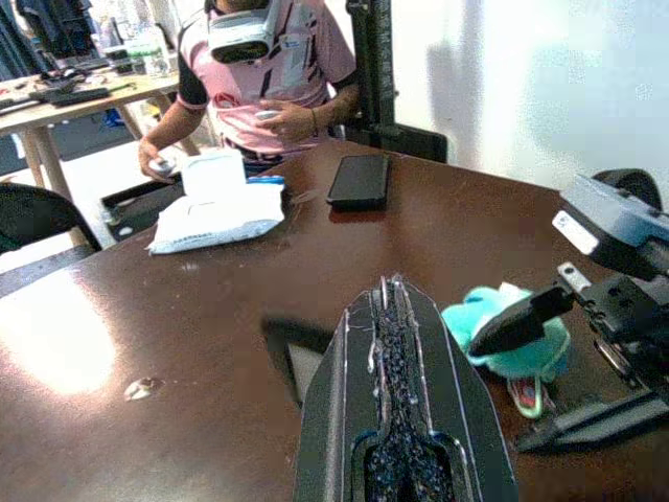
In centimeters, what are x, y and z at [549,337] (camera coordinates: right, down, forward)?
(14.3, 5.9, 29.1)

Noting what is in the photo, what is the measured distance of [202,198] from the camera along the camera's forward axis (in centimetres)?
55.4

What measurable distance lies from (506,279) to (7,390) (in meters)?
0.456

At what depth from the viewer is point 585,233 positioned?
0.196 meters

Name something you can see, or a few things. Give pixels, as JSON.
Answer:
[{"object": "teal plush keyring", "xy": [525, 361]}]

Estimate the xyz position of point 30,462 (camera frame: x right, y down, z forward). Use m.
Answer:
(-0.224, 0.153, 0.304)

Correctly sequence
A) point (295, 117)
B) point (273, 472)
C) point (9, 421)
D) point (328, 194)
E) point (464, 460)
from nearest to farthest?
point (464, 460), point (273, 472), point (9, 421), point (328, 194), point (295, 117)

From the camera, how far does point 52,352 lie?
396 mm

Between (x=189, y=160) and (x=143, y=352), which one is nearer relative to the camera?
(x=143, y=352)

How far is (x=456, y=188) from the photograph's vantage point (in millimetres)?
560

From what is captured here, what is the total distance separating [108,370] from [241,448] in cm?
15.8

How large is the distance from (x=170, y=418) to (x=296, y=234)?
0.259 meters

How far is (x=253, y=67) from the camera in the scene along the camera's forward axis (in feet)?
3.246

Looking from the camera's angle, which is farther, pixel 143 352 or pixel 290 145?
pixel 290 145

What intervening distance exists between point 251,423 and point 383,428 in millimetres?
272

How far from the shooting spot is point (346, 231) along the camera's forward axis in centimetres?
51.0

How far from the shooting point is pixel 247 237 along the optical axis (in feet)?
1.695

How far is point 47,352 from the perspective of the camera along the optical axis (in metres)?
0.397
